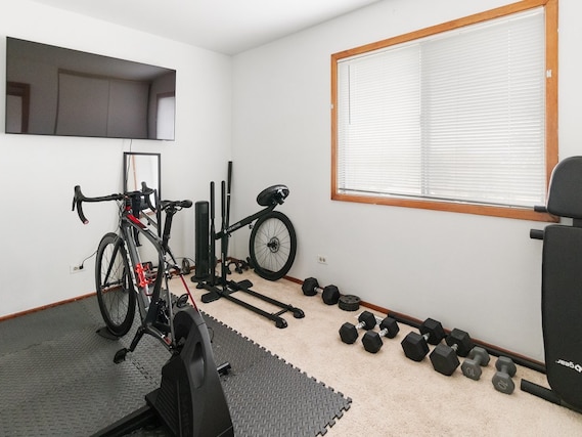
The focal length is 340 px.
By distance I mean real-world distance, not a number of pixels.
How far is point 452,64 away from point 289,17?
1673 mm

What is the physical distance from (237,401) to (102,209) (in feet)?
8.57

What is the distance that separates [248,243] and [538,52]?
140 inches

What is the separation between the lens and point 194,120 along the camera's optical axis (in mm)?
4304

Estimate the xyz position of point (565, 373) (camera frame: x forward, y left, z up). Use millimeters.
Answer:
(1820, -1526, -859)

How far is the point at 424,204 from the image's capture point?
276cm

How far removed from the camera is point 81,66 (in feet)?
10.7

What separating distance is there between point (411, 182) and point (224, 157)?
8.79ft

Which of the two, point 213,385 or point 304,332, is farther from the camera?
point 304,332

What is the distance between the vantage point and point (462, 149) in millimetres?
2578

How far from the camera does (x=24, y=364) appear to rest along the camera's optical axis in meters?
2.40

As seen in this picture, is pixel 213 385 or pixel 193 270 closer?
pixel 213 385

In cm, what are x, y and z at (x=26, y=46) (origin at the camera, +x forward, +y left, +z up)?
(297, 225, 146)

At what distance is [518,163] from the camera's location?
2.31 meters

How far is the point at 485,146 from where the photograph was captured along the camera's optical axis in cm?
246

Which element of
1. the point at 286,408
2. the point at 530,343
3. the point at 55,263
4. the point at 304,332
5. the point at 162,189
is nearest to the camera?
the point at 286,408

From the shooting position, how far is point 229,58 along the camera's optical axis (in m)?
4.62

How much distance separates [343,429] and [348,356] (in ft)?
2.30

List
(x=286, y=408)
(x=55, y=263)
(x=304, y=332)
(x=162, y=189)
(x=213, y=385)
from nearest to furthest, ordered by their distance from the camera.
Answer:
(x=213, y=385) < (x=286, y=408) < (x=304, y=332) < (x=55, y=263) < (x=162, y=189)

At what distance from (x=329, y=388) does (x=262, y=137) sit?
305cm

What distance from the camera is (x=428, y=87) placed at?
8.95ft

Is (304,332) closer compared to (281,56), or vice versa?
(304,332)

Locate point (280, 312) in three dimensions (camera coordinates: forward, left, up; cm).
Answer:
(309, 9, -86)
